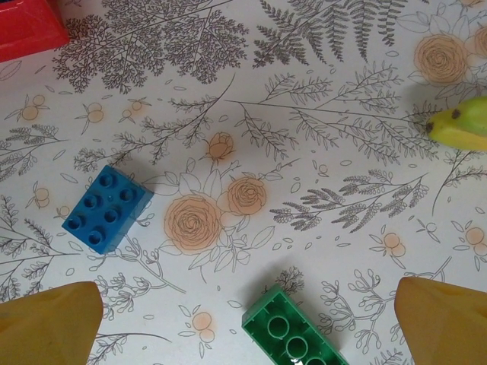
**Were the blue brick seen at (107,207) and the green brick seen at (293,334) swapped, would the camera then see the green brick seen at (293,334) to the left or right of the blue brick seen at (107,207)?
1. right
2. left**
2

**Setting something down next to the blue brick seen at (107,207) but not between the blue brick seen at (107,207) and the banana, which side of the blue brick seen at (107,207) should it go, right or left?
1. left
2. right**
1

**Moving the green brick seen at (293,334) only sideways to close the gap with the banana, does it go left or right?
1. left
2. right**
2

